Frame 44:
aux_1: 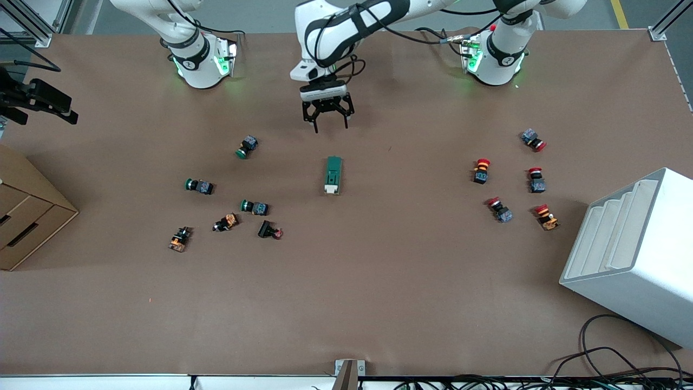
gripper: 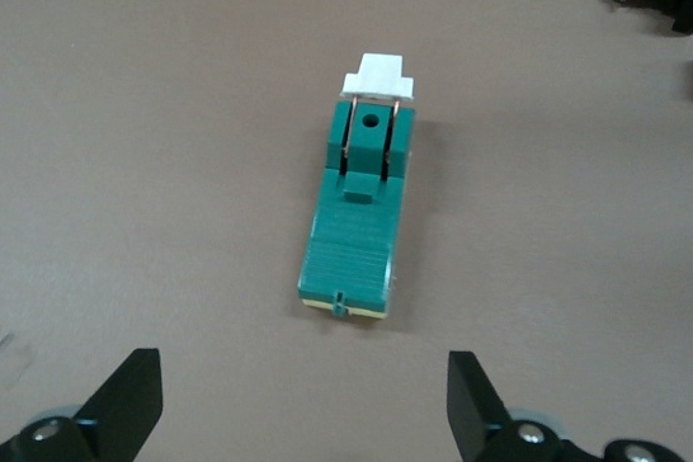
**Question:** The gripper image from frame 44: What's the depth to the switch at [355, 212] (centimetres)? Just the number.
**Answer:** 25.4

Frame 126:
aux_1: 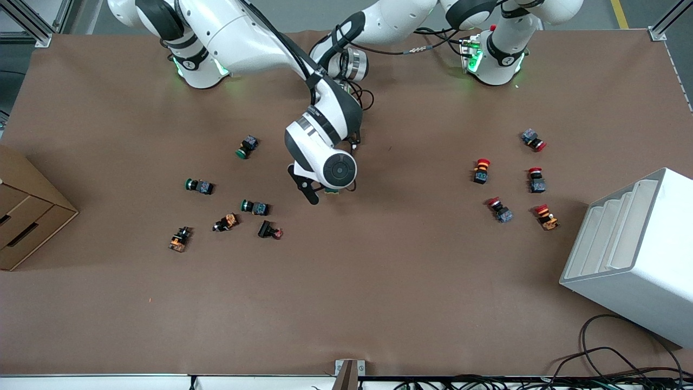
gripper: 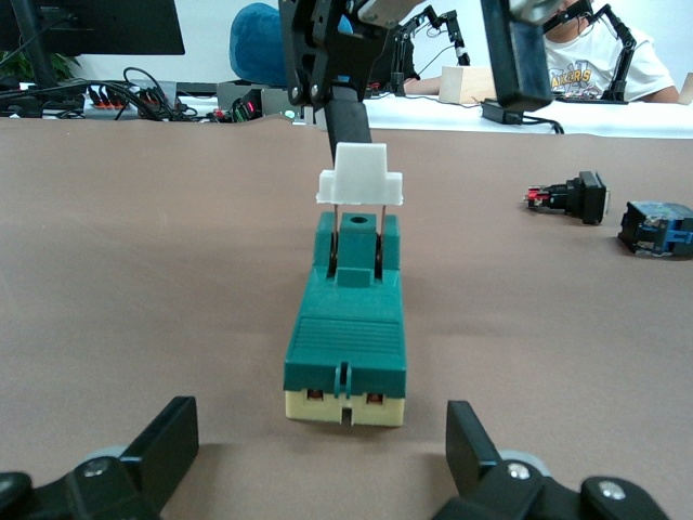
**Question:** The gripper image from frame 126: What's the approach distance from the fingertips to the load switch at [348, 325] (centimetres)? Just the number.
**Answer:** 0.6

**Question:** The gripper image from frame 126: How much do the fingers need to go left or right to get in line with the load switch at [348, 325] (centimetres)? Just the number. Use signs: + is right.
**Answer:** +1.0

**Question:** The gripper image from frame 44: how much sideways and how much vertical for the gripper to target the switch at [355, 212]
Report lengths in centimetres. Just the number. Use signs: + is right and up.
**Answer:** [+2.1, +4.4]

